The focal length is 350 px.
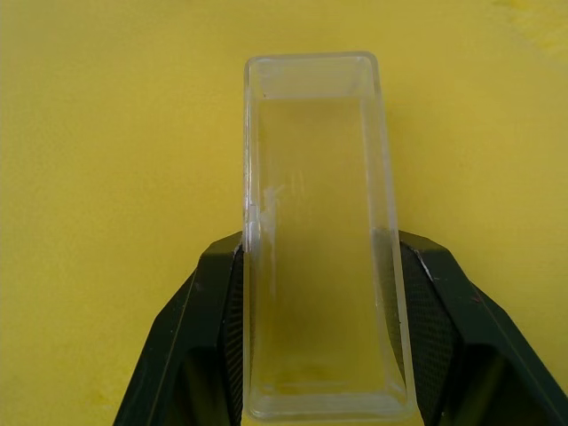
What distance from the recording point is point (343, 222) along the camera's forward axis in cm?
9.7

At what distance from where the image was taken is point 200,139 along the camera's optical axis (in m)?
0.12

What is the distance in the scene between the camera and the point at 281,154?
0.10 meters

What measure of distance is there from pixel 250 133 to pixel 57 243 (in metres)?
0.07

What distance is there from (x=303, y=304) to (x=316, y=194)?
0.101ft

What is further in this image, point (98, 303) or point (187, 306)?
point (98, 303)

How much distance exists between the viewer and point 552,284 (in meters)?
0.10

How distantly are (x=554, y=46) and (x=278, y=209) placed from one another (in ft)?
0.39

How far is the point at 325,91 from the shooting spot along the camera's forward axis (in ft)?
0.34

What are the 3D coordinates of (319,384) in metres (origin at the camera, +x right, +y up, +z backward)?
(0.008, -0.041, -0.081)

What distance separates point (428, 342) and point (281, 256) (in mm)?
42

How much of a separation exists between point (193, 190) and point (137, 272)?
0.03 meters

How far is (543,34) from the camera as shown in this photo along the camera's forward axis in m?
0.13

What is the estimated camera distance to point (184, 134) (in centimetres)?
11.7

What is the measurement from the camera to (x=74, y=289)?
0.335 feet

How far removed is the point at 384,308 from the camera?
0.283 feet

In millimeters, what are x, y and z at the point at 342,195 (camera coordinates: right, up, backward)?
(16, 4, -99)

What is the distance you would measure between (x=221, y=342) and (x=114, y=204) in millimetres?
70

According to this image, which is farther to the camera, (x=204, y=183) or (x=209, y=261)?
(x=204, y=183)

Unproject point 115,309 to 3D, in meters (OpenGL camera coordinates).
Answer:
(-0.049, -0.029, -0.100)

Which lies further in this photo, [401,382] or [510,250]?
[510,250]
